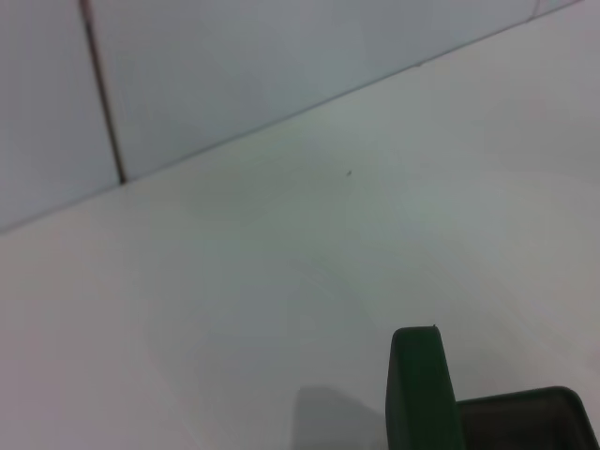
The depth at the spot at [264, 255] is 0.331 m.
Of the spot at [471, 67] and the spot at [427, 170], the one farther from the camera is the spot at [471, 67].
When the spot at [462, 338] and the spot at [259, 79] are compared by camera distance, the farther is the spot at [259, 79].
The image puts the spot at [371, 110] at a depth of 0.424 m.
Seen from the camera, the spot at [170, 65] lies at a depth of 0.326 m.
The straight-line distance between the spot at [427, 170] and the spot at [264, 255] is 0.132 m.
